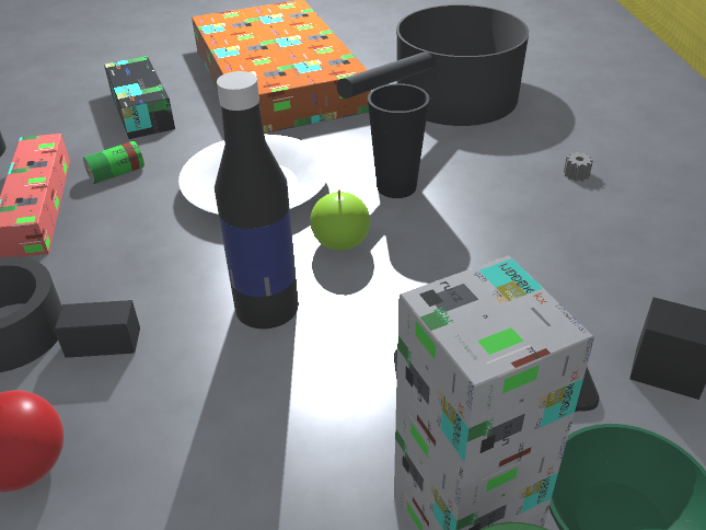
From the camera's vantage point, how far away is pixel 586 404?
23.16 inches

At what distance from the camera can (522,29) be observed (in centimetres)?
96.0

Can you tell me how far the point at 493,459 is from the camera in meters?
0.406

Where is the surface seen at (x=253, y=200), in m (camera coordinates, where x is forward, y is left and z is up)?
(0.583, 0.079, 0.051)

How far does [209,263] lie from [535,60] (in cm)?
61.8

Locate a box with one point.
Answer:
[282,61]

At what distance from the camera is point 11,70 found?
1102mm

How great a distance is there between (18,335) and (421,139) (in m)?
0.439

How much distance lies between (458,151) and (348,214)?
0.788ft

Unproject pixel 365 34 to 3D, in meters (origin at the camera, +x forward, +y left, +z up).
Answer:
(1.177, -0.019, 0.369)

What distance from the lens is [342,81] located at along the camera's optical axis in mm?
783

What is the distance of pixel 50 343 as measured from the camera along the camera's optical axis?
0.658 meters

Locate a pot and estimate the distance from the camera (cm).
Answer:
(454, 78), 90.4 cm

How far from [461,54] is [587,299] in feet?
1.628

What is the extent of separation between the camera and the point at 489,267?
1.382 feet

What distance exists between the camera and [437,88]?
3.019ft
